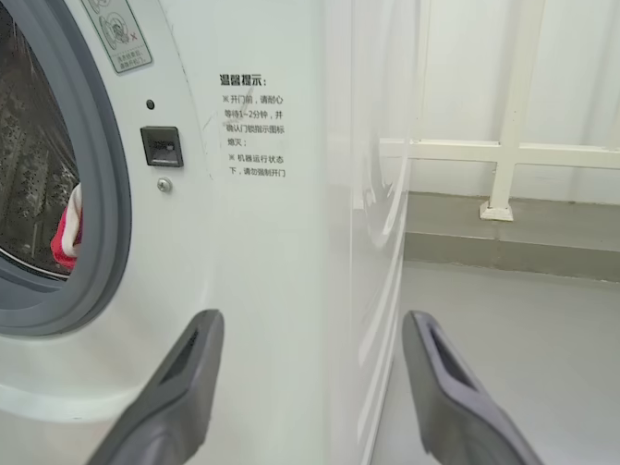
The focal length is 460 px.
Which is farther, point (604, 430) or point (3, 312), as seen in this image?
point (604, 430)

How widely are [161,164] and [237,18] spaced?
0.309 ft

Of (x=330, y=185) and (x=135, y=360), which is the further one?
(x=135, y=360)

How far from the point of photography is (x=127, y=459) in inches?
2.42

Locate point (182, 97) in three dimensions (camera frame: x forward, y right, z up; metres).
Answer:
(0.226, -0.065, 0.067)

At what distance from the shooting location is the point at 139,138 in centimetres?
24.6

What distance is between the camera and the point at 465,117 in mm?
1027

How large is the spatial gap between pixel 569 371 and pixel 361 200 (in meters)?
0.646

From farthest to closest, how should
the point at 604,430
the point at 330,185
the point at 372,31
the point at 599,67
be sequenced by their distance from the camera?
the point at 599,67 → the point at 604,430 → the point at 372,31 → the point at 330,185

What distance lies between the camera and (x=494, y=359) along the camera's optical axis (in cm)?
77.7

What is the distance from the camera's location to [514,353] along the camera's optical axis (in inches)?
30.95

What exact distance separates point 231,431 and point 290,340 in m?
0.103

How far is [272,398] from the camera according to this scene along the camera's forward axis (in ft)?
0.916

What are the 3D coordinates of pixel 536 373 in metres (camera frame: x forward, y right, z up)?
(0.740, 0.368, -0.233)

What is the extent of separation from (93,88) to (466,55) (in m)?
0.903

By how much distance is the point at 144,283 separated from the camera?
29.3 centimetres

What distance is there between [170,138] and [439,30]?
2.897 ft

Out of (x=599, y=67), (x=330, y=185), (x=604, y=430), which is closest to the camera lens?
(x=330, y=185)

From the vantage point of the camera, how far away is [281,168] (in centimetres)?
20.9

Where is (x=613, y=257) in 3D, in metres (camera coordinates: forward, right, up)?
(0.973, 0.645, -0.054)

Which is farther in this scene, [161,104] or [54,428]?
[54,428]

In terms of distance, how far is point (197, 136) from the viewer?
23.3cm

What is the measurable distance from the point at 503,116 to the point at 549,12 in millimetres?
211
